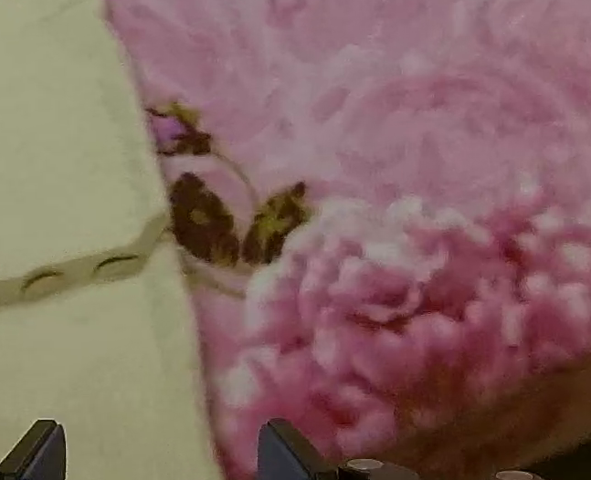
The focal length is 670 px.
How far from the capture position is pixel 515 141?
33.9 cm

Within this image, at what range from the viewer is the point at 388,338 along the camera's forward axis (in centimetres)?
29.4

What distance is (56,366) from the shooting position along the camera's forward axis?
0.900 ft

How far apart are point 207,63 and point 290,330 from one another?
0.155 metres

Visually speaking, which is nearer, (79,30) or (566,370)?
(566,370)

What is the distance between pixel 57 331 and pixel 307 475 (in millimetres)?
209

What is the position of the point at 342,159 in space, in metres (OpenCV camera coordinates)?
(0.023, -0.039, 0.331)

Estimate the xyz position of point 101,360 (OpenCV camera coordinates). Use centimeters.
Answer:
(-8.0, 5.0, 27.5)

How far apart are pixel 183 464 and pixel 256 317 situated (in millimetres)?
71

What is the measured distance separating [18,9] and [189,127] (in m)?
0.137

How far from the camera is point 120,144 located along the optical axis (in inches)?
12.62

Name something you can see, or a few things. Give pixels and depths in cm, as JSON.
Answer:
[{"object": "bedspread", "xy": [429, 5], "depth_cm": 38.3}]

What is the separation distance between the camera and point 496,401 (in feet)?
0.982

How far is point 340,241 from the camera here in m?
0.312

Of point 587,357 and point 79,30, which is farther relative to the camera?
point 79,30

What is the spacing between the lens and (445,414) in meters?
0.293

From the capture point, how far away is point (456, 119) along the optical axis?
0.344 meters
